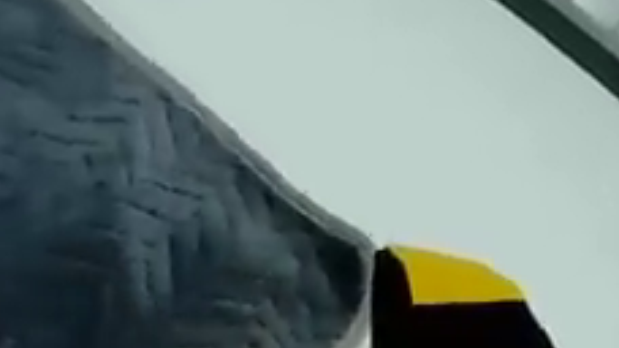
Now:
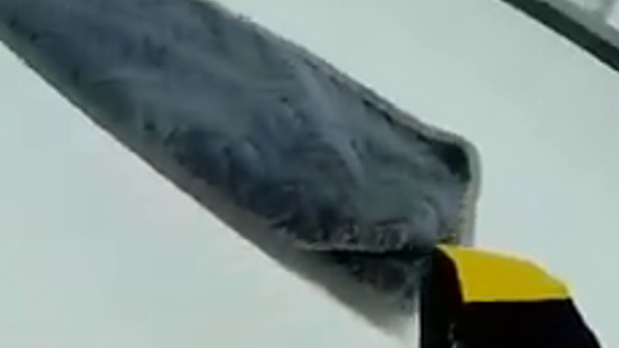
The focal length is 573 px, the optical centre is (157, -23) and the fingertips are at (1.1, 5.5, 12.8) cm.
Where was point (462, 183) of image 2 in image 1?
[345, 313]
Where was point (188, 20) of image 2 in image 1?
[15, 21]
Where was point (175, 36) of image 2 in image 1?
out of view
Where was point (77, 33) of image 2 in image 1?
out of view
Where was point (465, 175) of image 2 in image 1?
[351, 300]
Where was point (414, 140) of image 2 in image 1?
[296, 232]
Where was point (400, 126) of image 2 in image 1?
[283, 209]
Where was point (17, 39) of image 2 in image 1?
out of view
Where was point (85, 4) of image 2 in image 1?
out of view
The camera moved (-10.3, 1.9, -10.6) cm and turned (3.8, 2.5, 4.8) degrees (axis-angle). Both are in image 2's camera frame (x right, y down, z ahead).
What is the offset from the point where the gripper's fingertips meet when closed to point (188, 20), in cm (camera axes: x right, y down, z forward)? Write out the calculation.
In image 1: (15, 21)
Lens distortion: small
With the camera's turn undone = (15, 21) rotated by (-3.8, -2.5, -4.8) degrees = (-7, 73)
Parallax in x = -7 − 188 = -195 px
Pixels from centre = -7 − 157 = -164 px
Depth = (focal length × move right − pixels from centre × move ahead) / parallax = (573 × (-10.3) − (-164) × (-10.6)) / (-195) = (-5901.9 − 1738.4) / (-195) = -7640.3 / (-195) = 39.2 cm
Right of the camera = (x − centre x) × depth / focal length = (188 − 157) × 39.2 / 573 = 2.1 cm
Down from the camera = (y − centre y) × depth / focal length = (20 − (-23)) × 39.2 / 573 = 2.9 cm
From the fingertips = (right, down, depth) − fingertips = (2.1, 2.9, 39.2) − (1.1, 5.5, 12.8) = (1.0, -2.6, 26.4) cm
Between the fingers? no
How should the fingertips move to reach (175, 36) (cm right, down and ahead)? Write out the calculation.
In image 1: out of view, so can't triangulate
Depth by eye ≈ 35.5 cm
Right of the camera = (x − centre x) × depth / focal length = (175 − 157) × 35.5 / 573 = 1.1 cm
Down from the camera = (y − centre y) × depth / focal length = (36 − (-23)) × 35.5 / 573 = 3.7 cm
From the fingertips = (right, down, depth) − fingertips = (1.1, 3.7, 35.5) − (1.1, 5.5, 12.8) = (0.0, -1.8, 22.7) cm
Between the fingers? no
